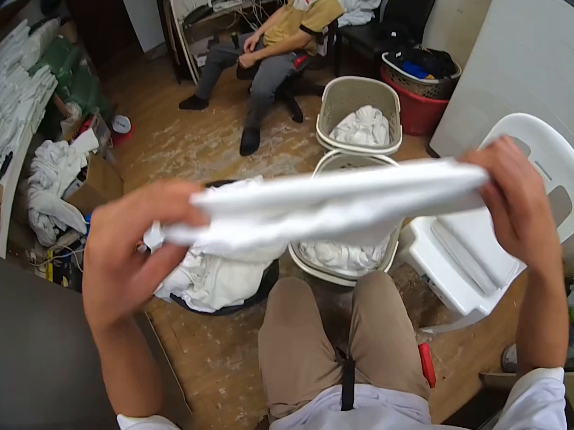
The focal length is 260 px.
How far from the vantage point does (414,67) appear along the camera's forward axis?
3.369 ft

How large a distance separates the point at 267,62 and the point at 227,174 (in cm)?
60.8

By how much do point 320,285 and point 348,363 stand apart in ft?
1.938

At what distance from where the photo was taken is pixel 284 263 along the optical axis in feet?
3.590

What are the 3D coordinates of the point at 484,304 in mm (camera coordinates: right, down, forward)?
(548, 246, 547)

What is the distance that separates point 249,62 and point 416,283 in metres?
1.324

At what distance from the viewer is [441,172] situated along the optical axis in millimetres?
157

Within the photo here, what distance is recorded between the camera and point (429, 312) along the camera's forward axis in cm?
92.5

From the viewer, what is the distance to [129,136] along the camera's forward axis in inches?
66.20

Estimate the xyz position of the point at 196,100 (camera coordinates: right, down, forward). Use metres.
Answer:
(-0.678, -0.829, 1.691)

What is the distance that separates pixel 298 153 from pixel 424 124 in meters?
0.740

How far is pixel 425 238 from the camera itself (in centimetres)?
68.4

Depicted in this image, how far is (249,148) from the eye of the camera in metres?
1.398

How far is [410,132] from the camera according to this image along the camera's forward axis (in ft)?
4.586

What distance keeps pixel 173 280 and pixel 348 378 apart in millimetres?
554

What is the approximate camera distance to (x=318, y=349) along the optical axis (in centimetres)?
49.6

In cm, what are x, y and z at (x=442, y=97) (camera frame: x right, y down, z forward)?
(81.4, -67.5, 114.3)

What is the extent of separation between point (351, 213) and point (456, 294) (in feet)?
2.177
